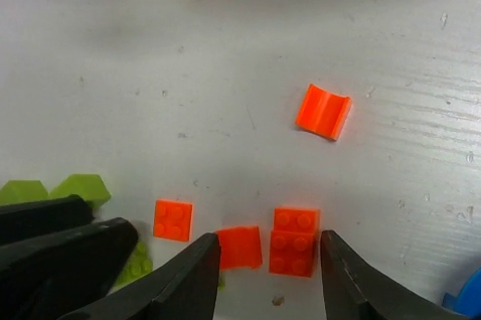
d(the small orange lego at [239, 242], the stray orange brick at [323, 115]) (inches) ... 2.3
